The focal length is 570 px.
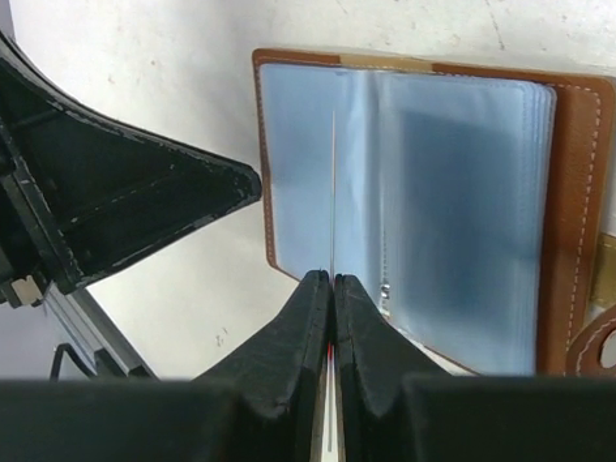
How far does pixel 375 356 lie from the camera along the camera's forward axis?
0.088 m

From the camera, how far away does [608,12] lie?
13.5 cm

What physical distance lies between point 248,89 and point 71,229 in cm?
10.4

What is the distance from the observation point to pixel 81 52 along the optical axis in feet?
1.394

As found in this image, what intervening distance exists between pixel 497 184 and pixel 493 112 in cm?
2.1

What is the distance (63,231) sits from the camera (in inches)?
8.42

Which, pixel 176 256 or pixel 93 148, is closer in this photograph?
pixel 93 148

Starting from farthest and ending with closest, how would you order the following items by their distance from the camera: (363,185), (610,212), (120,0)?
(120,0) > (363,185) > (610,212)

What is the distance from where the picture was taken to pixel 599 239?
0.494 feet

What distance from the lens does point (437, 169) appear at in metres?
0.179

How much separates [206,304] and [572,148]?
268 millimetres

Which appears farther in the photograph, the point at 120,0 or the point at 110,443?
the point at 120,0

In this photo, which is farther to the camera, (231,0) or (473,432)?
(231,0)

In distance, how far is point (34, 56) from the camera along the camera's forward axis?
521mm

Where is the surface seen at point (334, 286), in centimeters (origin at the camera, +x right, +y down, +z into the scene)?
(0.6, 1.3, 13.1)

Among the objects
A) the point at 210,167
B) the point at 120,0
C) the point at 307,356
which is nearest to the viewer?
the point at 307,356

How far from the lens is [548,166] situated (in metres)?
0.151

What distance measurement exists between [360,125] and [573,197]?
0.265 feet

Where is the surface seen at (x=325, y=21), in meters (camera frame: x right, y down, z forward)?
(0.007, -0.080, 0.215)

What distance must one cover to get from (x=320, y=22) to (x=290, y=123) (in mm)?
43

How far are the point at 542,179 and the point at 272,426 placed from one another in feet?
0.426

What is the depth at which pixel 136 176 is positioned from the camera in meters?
0.219

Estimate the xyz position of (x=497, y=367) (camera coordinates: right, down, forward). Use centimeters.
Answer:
(6.1, 4.4, 17.9)
